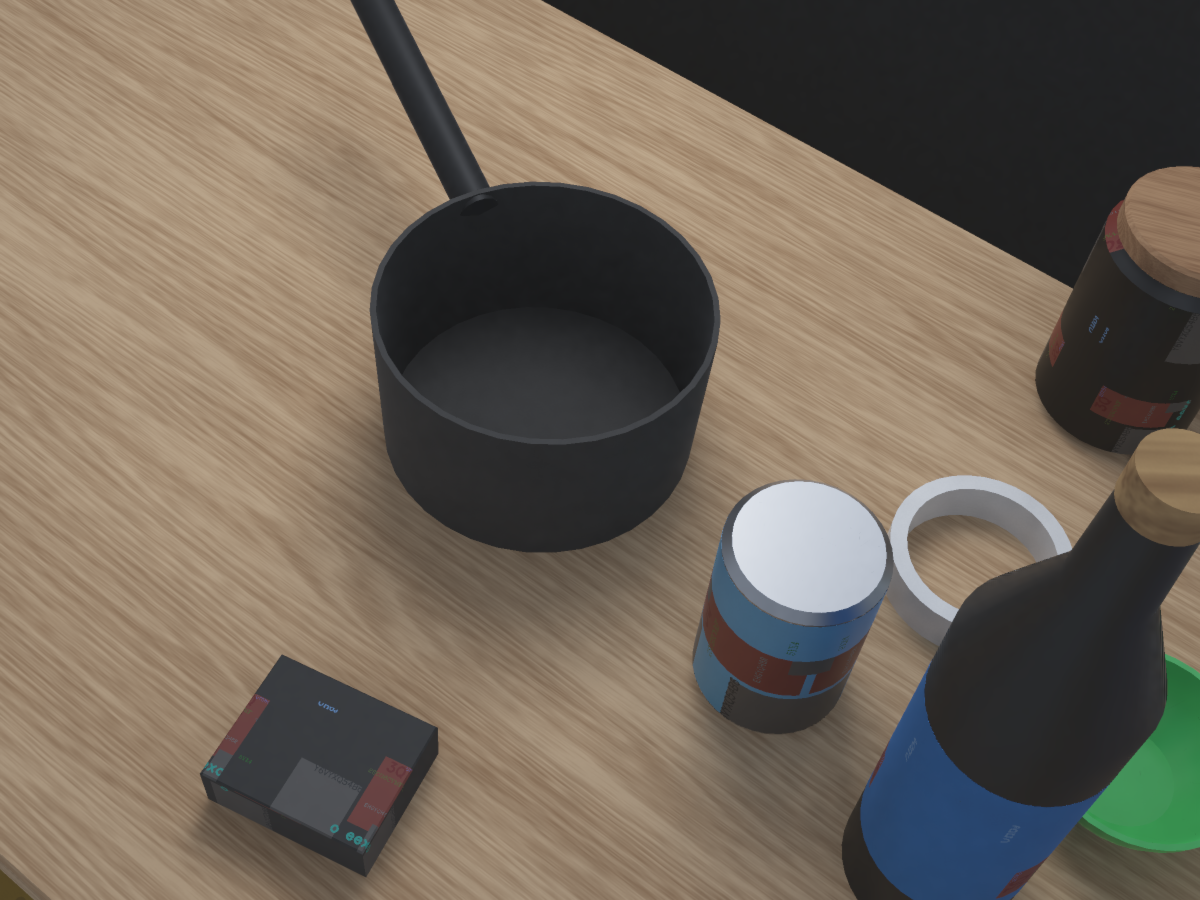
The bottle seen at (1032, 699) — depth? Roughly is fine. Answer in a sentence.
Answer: I'd estimate 49cm.
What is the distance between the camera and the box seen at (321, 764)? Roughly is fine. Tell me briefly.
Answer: 64cm, roughly.
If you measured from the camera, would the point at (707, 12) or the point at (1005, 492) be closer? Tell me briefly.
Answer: Going with the point at (1005, 492).
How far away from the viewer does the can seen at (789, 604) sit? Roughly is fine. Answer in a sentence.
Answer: I'd say 61cm.
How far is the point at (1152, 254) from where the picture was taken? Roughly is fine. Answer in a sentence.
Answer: It's 71cm away.
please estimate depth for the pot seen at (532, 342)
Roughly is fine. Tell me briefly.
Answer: 82cm from the camera.
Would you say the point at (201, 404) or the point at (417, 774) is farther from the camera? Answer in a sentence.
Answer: The more distant is the point at (201, 404).
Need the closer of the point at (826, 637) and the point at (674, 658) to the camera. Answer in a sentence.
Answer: The point at (826, 637) is closer.
